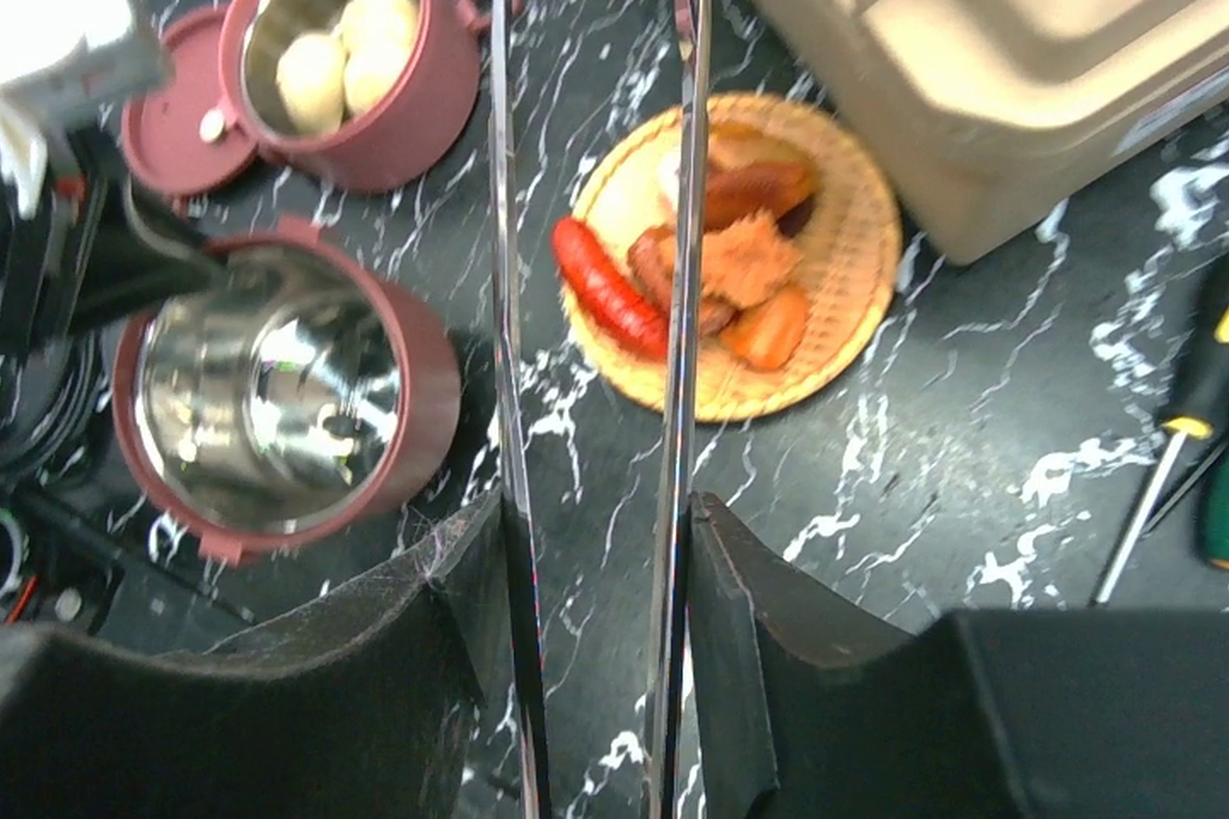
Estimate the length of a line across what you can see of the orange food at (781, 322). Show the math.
Physical size ≈ 4.6 cm
Opposite edges: (741, 359), (808, 298)
Apparent size = √((808 - 741)² + (359 - 298)²) = 91 px
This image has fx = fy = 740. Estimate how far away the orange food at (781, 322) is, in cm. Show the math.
Distance from the camera = focal length · physical size / apparent size = 740 · 4.6 / 91 = 37.4 cm
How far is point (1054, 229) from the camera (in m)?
0.37
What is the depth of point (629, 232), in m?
0.42
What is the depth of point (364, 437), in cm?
39.7
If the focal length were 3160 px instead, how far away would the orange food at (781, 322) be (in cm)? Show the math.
Distance from the camera = focal length · physical size / apparent size = 3160 · 4.6 / 91 = 159.7 cm
